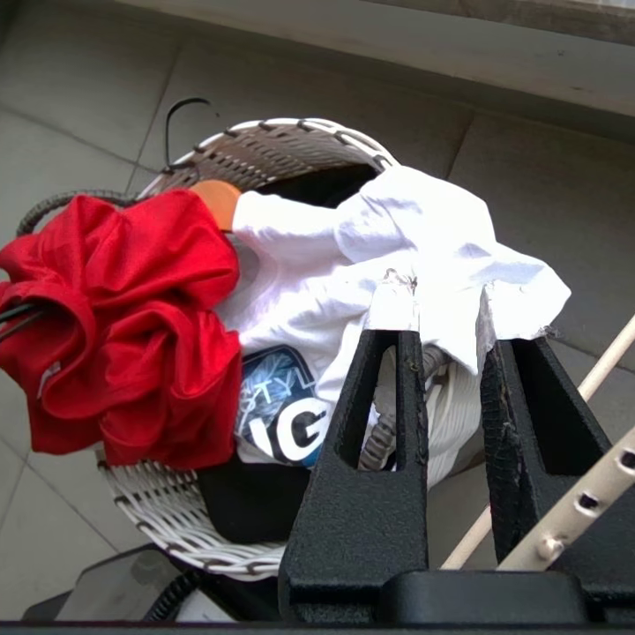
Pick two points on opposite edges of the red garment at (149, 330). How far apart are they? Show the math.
Real size ~ 14.3 cm
Endpoints: (14, 334), (223, 328)
Size in the image = sqrt((223 - 14)**2 + (334 - 328)**2) = 209 px
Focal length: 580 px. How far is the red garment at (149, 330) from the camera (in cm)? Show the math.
Distance = focal length * real size / size in the image = 580 * 14.3 / 209 = 39.7 cm
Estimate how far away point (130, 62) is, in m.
1.082
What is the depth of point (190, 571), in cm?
53.7
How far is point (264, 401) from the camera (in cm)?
41.8
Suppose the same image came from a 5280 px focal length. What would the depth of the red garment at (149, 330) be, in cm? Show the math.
Distance = focal length * real size / size in the image = 5280 * 14.3 / 209 = 361.3 cm
